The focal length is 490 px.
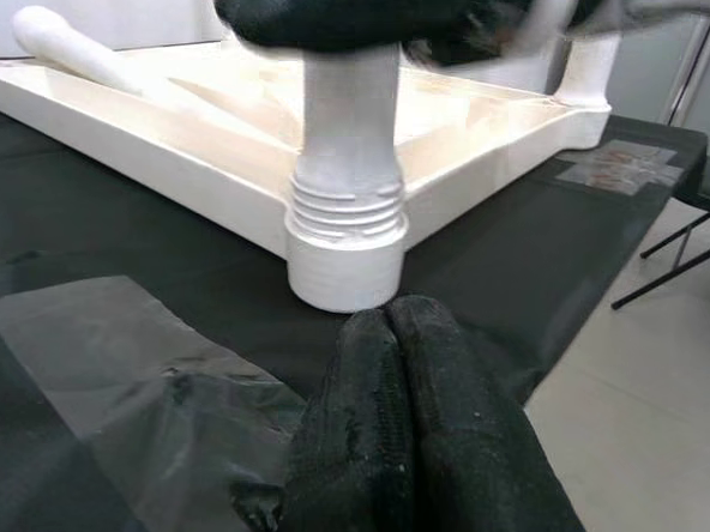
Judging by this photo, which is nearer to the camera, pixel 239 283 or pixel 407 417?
pixel 407 417

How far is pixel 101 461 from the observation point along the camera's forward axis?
0.474 ft

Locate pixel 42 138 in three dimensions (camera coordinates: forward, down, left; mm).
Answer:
(390, -101, 248)

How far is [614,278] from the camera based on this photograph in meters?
0.269

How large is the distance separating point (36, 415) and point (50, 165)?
24.2 cm

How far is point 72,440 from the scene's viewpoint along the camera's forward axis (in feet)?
0.496

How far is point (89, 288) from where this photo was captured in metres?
0.220

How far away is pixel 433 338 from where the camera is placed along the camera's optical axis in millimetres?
76

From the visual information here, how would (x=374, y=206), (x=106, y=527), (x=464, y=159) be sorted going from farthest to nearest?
1. (x=464, y=159)
2. (x=374, y=206)
3. (x=106, y=527)

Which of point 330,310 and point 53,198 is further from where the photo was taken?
point 53,198

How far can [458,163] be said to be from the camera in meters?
0.280

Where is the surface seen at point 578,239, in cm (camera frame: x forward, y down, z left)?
(30.5, -1.7, -14.1)

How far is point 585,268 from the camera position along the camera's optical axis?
0.275 meters

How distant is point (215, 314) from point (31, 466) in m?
0.085

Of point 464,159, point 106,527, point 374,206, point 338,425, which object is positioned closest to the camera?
point 338,425

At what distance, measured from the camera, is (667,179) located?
0.411 metres

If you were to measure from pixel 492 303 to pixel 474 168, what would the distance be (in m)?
0.094

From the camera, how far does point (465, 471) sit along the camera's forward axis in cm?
5.8

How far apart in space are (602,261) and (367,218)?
16.8cm

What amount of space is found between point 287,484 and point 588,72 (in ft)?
1.672

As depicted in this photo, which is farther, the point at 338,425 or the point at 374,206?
the point at 374,206

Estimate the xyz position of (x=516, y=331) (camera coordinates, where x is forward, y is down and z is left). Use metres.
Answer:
(0.223, 0.030, -0.074)

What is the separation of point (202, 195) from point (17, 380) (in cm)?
13.2
